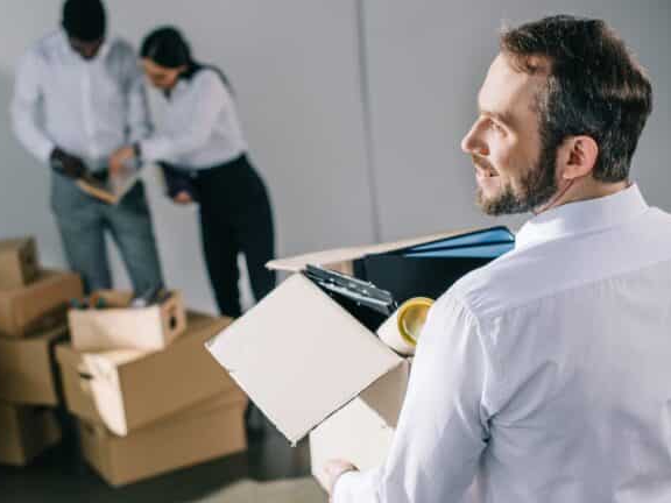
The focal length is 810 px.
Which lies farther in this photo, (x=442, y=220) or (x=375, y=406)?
(x=442, y=220)

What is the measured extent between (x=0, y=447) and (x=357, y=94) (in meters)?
2.18

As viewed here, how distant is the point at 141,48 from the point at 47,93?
15.7 inches

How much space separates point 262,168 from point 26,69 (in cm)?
116

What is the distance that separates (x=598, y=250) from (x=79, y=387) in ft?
6.39

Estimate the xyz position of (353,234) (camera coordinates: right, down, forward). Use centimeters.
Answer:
(9, -8, 398)

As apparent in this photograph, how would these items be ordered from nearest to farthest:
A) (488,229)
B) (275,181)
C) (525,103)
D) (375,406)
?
1. (525,103)
2. (375,406)
3. (488,229)
4. (275,181)

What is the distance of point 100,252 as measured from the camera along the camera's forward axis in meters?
3.12

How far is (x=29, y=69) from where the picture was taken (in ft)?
9.79

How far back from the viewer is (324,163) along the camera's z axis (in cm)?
384

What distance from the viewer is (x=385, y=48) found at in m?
3.76

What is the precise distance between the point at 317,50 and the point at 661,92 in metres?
1.78

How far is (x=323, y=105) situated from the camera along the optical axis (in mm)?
3764

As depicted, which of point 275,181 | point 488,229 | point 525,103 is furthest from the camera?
point 275,181

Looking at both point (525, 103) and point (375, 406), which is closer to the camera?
point (525, 103)

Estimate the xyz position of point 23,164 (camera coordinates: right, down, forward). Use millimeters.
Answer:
(-1362, -380, 3475)

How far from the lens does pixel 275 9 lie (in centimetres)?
360

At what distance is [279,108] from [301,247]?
68cm

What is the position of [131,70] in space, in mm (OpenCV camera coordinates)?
(-779, -690, 3044)

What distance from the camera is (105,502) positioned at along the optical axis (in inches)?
93.1

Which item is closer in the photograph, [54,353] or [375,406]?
[375,406]

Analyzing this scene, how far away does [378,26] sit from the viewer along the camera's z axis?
12.2 feet

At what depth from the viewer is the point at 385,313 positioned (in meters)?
1.32
